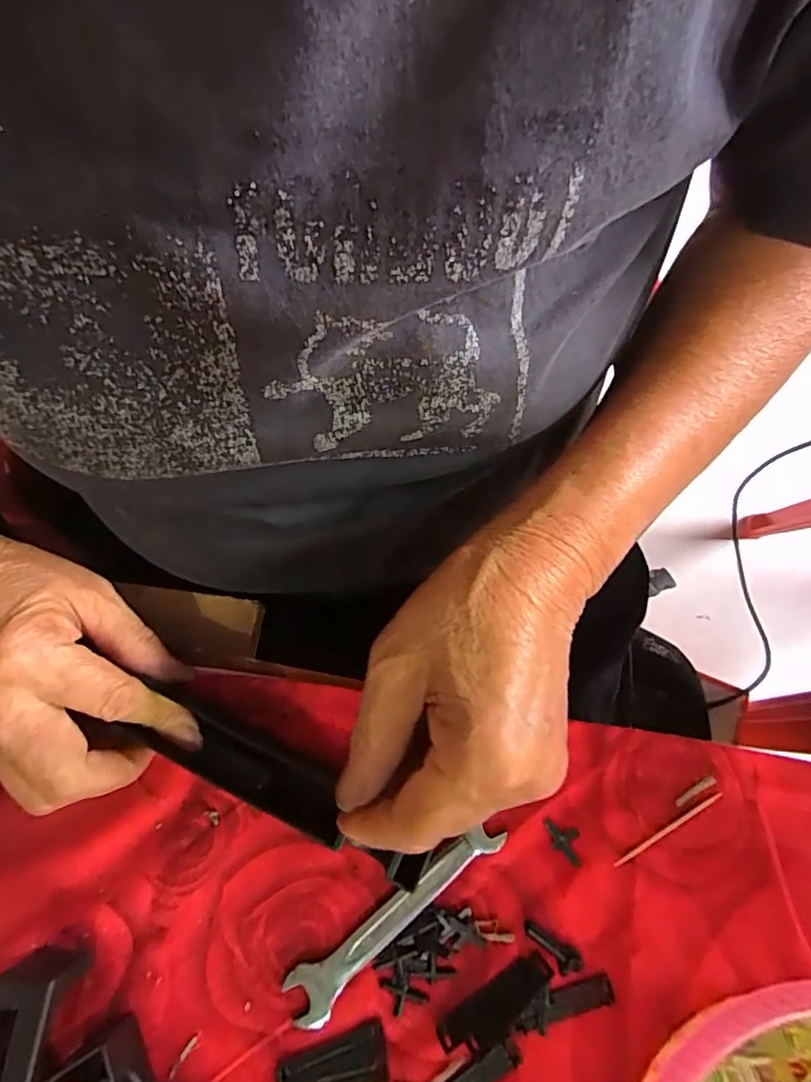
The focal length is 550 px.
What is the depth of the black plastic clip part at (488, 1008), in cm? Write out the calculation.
Edges: (444, 1050), (551, 968)
True size parallel to the image plane ≈ 5.7 cm
Apparent size = √((551 − 444)² + (1050 − 968)²) = 135 px
Depth = focal length × true size ÷ apparent size = 550 × 5.7 ÷ 135 = 23.2 cm
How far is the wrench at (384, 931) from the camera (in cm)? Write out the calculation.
Edges: (294, 1024), (486, 833)
True size parallel to the image plane ≈ 12.0 cm
Apparent size = √((486 − 294)² + (1024 − 833)²) = 271 px
Depth = focal length × true size ÷ apparent size = 550 × 12.0 ÷ 271 = 24.4 cm
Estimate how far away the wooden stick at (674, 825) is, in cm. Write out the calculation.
Edges: (615, 866), (721, 793)
True size parallel to the image plane ≈ 6.0 cm
Apparent size = √((721 − 615)² + (866 − 793)²) = 129 px
Depth = focal length × true size ÷ apparent size = 550 × 6.0 ÷ 129 = 25.6 cm
